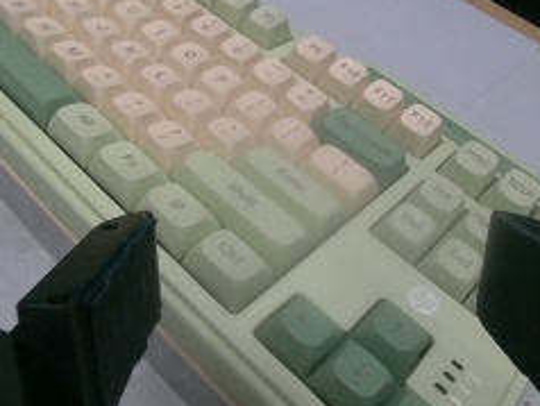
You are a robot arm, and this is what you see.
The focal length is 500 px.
Prompt: Looking at this image, is the Ctrl key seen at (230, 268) placed to the right or the left of the green space bar?
Response: right

Prompt: The Ctrl key is the target. Which way does the keyboard seen at (141, 87) have to move in the image to reach it, right or left?
Response: right

Prompt: Answer up or down. In the frame, which way is the Ctrl key from the green space bar?
Response: down

Prompt: In this photo, would you say the keyboard seen at (141, 87) is down or up from the Ctrl key?
Response: up

Prompt: Is the Ctrl key over 2 in across? Return a boolean.
Response: false

